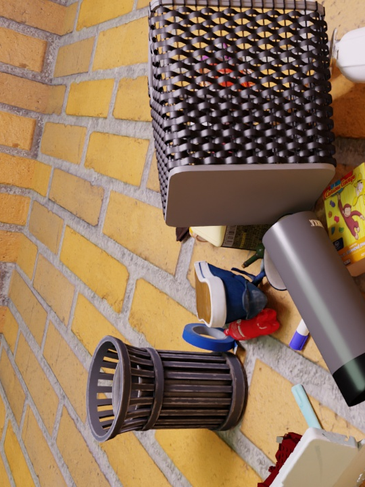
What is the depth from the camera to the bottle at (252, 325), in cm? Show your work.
Opposite edges: (226, 334), (276, 312)
Actual span parallel to the image plane: about 9.3 cm
Apparent span = sqrt((276 - 226)^2 + (334 - 312)^2) = 55 px
Focal length: about 620 px
Distance = focal length * actual span / apparent span = 620 * 9.3 / 55 = 104.8 cm
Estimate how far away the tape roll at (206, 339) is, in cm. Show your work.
Opposite edges: (183, 330), (236, 346)
Actual span parallel to the image plane: about 9.8 cm
Apparent span = sqrt((236 - 183)^2 + (346 - 330)^2) = 55 px
Distance = focal length * actual span / apparent span = 620 * 9.8 / 55 = 110.5 cm
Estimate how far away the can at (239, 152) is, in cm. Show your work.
Opposite edges: (213, 153), (271, 153)
Actual span parallel to the image plane: about 10.6 cm
Apparent span = 271 - 213 = 58 px
Distance = focal length * actual span / apparent span = 620 * 10.6 / 58 = 113.3 cm
